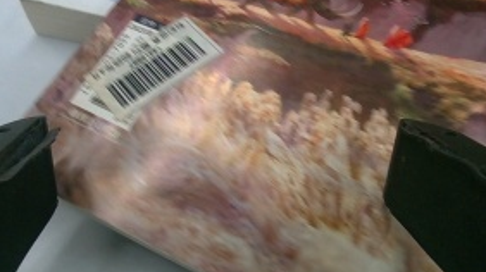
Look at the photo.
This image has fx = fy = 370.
(1) What's the overall length of the barcode sticker @ (x=162, y=59) (centimeters)?
Solution: 3.9 cm.
